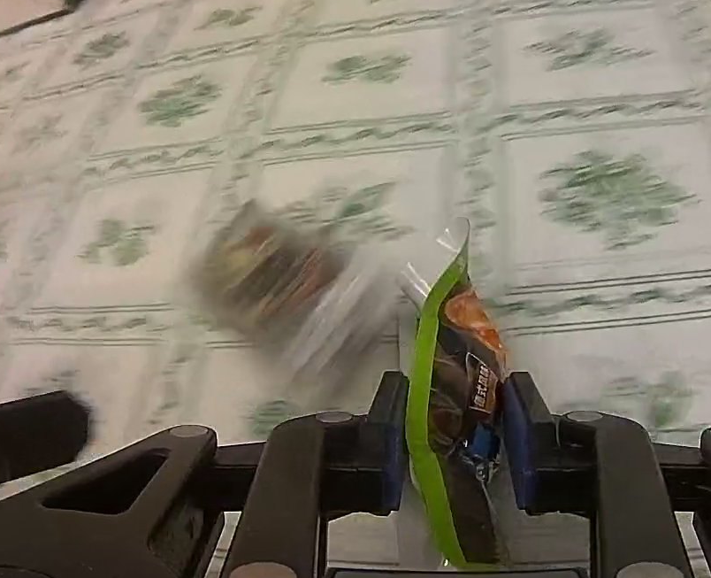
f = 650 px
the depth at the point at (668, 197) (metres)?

0.21 metres

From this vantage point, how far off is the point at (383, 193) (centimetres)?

25 centimetres

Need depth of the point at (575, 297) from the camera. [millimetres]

198 millimetres

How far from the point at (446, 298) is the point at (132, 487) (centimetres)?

8 centimetres

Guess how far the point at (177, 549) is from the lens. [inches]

3 inches

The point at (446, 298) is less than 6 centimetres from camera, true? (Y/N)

N

